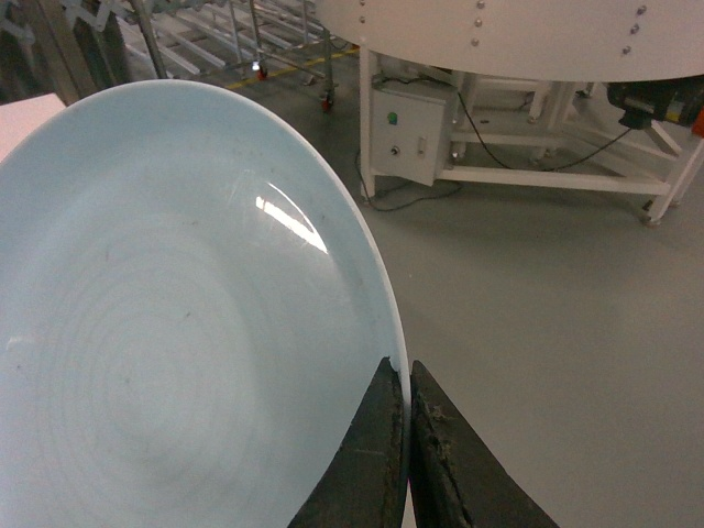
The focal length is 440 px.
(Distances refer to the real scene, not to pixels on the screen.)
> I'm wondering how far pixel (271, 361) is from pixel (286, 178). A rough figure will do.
50 millimetres.
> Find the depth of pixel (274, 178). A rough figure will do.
122 millimetres.
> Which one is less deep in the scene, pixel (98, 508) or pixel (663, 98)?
Pixel (98, 508).
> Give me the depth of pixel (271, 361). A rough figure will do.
122 millimetres.
